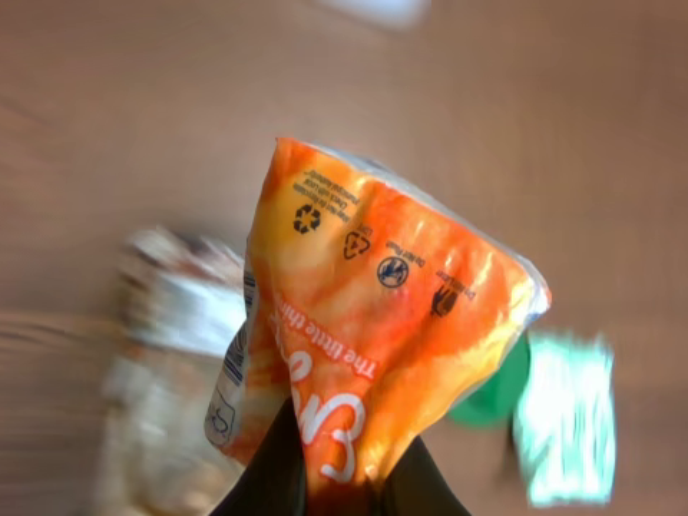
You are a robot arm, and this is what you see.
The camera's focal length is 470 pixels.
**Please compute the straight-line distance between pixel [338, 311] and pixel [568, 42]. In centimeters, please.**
41.5 centimeters

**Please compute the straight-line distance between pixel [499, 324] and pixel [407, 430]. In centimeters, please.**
2.3 centimeters

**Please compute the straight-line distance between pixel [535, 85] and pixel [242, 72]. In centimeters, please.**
23.6 centimeters

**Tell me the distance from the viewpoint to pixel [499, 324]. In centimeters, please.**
7.9 centimeters

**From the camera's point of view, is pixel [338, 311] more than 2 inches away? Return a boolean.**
true

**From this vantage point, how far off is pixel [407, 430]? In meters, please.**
0.074 meters

